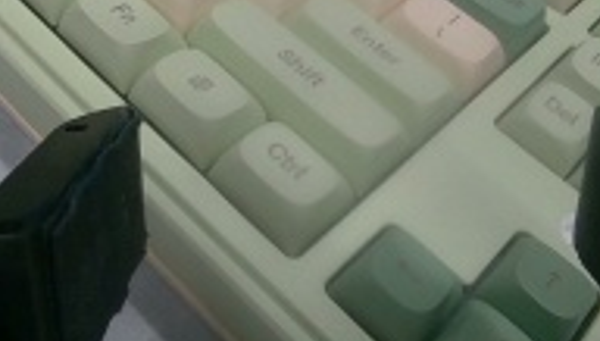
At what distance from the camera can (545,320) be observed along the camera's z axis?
118 mm

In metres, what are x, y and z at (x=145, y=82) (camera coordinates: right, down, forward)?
(-0.030, -0.017, 0.132)

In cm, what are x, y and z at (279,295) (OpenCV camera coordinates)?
(-0.3, 2.1, 11.8)

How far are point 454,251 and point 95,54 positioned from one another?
0.265 ft

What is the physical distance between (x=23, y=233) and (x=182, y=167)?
0.063m

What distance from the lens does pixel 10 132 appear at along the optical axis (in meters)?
0.149

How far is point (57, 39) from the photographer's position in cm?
13.9

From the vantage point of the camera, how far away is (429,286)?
116 mm

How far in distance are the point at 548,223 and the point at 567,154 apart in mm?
17

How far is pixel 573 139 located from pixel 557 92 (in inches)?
0.48

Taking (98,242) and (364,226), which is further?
(364,226)

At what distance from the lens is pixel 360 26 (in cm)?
14.9

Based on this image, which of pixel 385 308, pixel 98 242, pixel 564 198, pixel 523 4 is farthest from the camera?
pixel 523 4

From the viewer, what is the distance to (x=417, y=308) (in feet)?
0.372

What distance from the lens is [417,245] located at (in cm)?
12.3

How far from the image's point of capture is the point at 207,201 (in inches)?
4.92

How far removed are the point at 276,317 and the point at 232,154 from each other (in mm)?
30

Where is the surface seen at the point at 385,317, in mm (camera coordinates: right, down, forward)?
(14, 24, 115)

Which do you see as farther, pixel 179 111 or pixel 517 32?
pixel 517 32

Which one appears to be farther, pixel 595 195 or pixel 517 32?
pixel 517 32

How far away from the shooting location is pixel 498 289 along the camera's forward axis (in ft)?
0.399

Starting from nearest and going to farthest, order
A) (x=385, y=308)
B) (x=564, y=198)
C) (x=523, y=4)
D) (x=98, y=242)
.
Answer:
(x=98, y=242)
(x=385, y=308)
(x=564, y=198)
(x=523, y=4)

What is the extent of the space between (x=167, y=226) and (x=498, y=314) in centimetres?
6.1
